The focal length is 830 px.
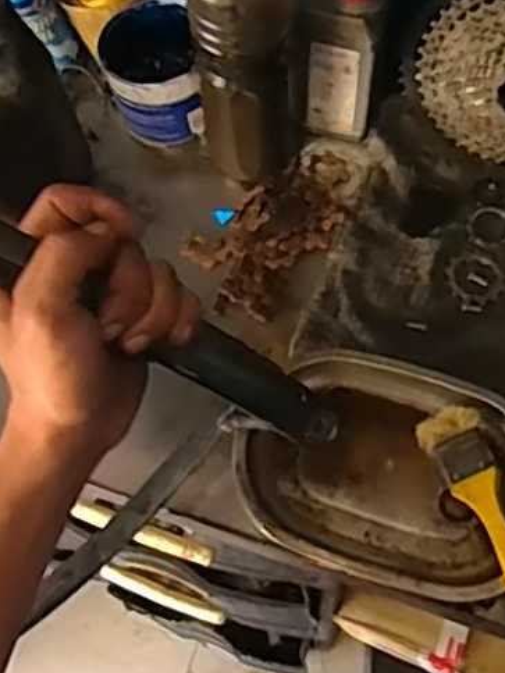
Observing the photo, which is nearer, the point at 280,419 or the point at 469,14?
the point at 280,419

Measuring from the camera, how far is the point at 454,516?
0.604 m

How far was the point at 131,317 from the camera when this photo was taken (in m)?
0.400

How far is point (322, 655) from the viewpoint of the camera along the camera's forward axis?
1340 mm

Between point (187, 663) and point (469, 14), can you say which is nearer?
point (469, 14)

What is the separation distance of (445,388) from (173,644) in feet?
3.027

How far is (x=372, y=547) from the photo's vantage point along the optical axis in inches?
23.56

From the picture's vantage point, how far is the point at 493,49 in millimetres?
616

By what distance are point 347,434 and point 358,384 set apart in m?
0.039

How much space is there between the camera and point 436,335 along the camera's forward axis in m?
0.661

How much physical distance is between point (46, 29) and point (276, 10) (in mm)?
271

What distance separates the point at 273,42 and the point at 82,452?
0.329 m

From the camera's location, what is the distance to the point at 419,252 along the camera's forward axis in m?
0.692

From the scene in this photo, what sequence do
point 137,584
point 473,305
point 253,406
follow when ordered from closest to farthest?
point 253,406
point 473,305
point 137,584

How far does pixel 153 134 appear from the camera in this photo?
72.2 centimetres

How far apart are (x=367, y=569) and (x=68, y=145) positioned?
406mm

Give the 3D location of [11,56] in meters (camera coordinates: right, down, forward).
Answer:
(-0.175, -0.203, 0.591)

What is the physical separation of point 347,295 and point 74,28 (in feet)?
1.175

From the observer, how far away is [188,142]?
742 mm

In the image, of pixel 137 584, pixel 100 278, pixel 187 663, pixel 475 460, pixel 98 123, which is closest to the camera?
pixel 100 278

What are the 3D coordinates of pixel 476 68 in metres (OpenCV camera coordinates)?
(0.176, -0.210, 0.631)

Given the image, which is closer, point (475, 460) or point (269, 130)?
point (475, 460)

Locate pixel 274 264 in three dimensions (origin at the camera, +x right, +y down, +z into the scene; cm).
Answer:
(1.9, -6.1, 69.5)
